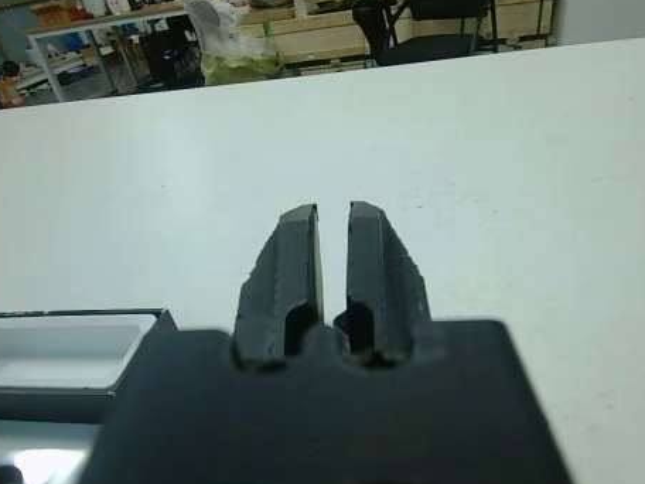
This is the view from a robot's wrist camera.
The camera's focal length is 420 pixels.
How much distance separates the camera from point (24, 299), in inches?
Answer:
Point (24, 299) sits about 10.9 inches away.
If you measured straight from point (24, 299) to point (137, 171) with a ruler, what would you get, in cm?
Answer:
Roughly 18.7 centimetres in a straight line.
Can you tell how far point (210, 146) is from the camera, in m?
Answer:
The depth is 0.458 metres.
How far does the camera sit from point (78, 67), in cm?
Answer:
Its depth is about 419.7 centimetres.
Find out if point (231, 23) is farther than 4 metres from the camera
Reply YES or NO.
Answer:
NO
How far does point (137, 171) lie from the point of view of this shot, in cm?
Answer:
Point (137, 171) sits about 42.9 centimetres away.
